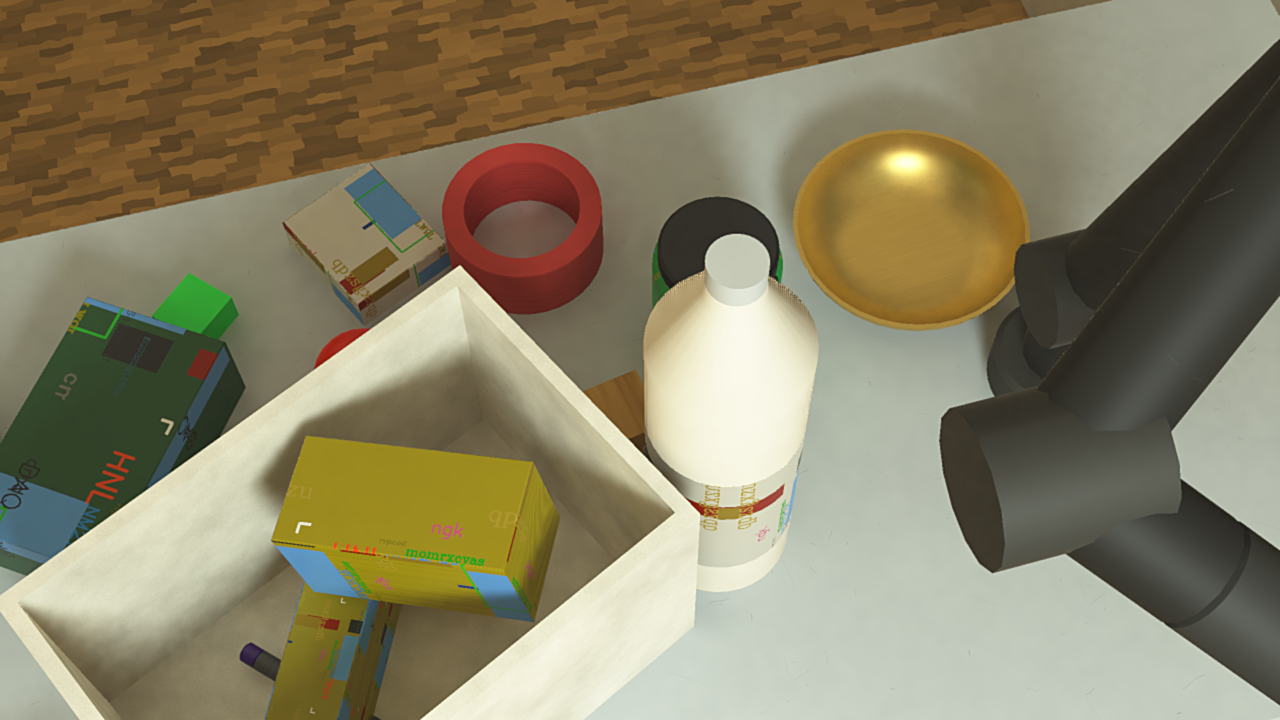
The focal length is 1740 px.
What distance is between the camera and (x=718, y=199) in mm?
1064

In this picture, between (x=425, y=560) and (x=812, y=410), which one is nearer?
(x=425, y=560)

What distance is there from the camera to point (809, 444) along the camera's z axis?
3.624 feet

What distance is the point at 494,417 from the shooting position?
1.085m

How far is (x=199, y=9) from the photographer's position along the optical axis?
2356 millimetres

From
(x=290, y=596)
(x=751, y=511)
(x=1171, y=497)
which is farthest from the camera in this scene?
(x=290, y=596)

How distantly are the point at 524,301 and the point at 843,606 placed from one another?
0.285m

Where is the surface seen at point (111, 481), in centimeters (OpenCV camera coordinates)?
(-31.2, 7.2, 102.8)

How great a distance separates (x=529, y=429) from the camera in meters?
1.034

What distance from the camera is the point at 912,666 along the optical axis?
1.035 metres

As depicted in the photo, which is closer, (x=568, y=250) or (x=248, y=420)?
(x=248, y=420)

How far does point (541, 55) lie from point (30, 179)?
0.677m

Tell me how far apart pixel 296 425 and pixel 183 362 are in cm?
15.2

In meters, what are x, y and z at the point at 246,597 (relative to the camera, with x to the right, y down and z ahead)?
(-0.238, 0.144, 1.054)

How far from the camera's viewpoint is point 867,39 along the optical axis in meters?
2.323

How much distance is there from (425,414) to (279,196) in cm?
23.9

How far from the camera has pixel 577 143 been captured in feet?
3.991
